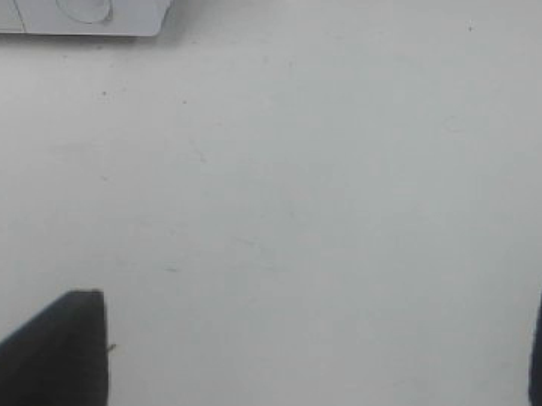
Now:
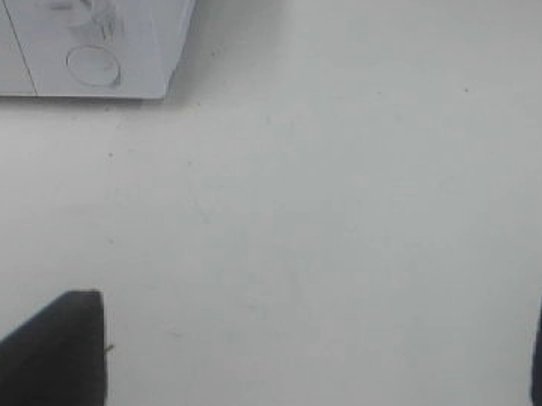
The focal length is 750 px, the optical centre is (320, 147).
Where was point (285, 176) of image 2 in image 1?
[282, 116]
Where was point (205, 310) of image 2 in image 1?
[201, 249]
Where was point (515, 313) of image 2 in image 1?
[517, 252]
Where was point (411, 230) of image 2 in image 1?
[412, 170]
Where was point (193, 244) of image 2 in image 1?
[189, 183]
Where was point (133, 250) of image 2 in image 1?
[127, 189]
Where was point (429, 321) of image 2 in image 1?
[429, 259]
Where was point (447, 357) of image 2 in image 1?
[447, 295]
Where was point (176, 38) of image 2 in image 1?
out of view
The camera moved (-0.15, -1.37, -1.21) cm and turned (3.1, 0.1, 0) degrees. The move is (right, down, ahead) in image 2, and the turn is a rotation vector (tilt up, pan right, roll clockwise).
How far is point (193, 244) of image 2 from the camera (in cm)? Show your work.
In image 1: (189, 183)
Lens distortion: small
Without the rotation = (189, 183) rotated by (-3.1, -0.1, 0) degrees = (187, 224)
Shift in y = 224 - 244 = -20 px
Pixels from centre = 224 - 147 = 77 px
Depth = (focal length · move down - pixels from centre · move ahead) / shift = (750 · (-1.37) - 77 · (-1.21)) / (-20) = (-1027.5 - (-93.17)) / (-20) = -934.33 / (-20) = 46.7 cm
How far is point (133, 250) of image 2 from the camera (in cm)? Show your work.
In image 1: (127, 189)
Lens distortion: small
Without the rotation = (127, 189) rotated by (-3.1, -0.1, 0) degrees = (125, 230)
Shift in y = 230 - 250 = -20 px
Pixels from centre = 230 - 147 = 83 px
Depth = (focal length · move down - pixels from centre · move ahead) / shift = (750 · (-1.37) - 83 · (-1.21)) / (-20) = (-1027.5 - (-100.43)) / (-20) = -927.07 / (-20) = 46.4 cm
